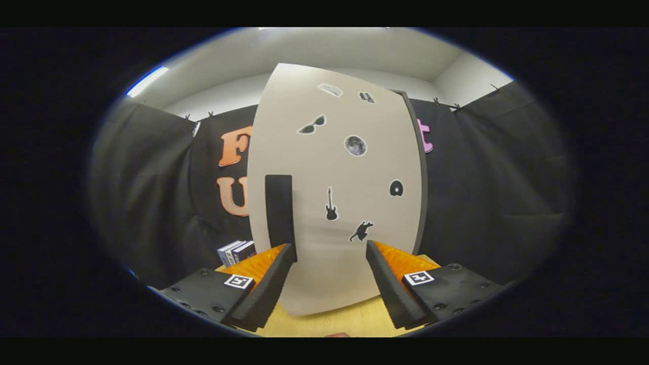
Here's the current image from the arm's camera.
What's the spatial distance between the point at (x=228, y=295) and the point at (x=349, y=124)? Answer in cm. That's roughly 32.2 centimeters.
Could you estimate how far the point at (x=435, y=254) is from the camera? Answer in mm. Roughly 861 millimeters from the viewpoint.
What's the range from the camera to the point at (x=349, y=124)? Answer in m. Somewhere near 0.290 meters.
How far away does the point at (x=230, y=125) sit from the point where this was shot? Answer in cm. Its depth is about 101.5 centimeters.
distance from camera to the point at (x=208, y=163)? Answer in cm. Somewhere near 97.6 centimeters.
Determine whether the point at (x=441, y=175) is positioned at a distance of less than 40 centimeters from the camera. no
